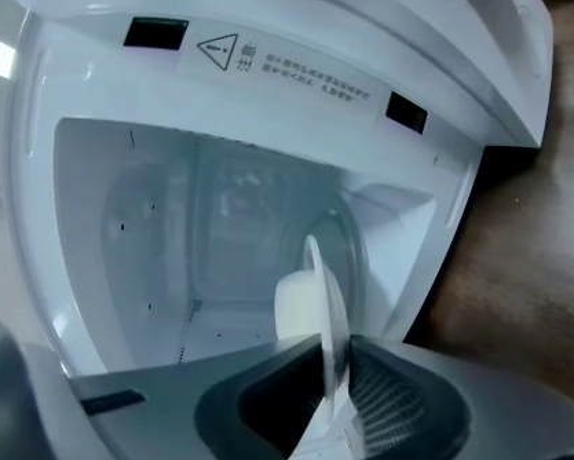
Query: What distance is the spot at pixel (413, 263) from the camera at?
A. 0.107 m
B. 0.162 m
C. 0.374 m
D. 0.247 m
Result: A. 0.107 m
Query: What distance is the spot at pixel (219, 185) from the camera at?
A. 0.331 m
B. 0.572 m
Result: A. 0.331 m
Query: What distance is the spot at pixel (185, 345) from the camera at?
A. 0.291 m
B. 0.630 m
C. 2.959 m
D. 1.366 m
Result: A. 0.291 m
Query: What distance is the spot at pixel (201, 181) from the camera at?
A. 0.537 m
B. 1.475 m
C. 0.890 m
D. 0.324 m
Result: D. 0.324 m
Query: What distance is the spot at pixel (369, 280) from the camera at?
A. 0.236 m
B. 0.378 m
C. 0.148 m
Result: C. 0.148 m
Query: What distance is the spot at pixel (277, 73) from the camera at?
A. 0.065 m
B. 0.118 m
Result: A. 0.065 m
